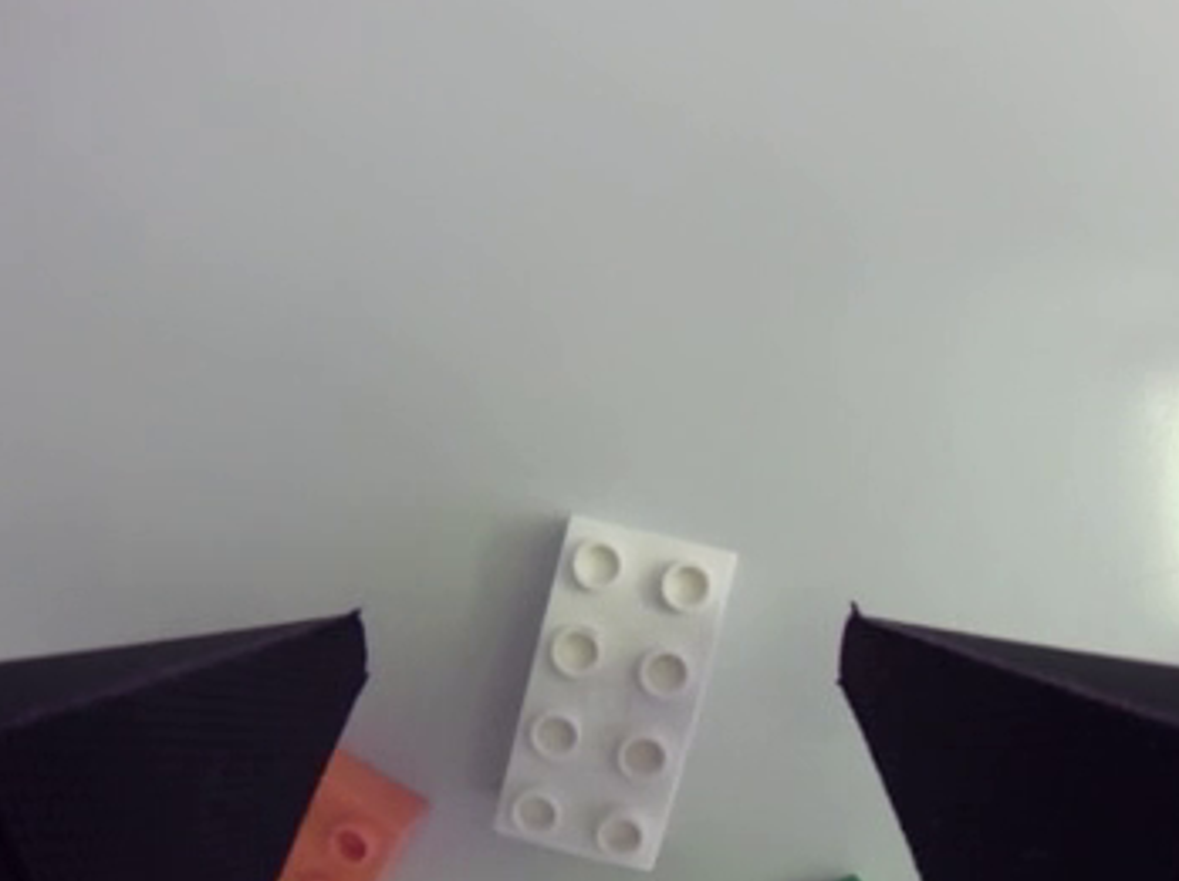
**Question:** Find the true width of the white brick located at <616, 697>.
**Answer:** It measures about 3.4 centimeters.

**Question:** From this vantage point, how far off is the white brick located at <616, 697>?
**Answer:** That's 14.1 centimeters.

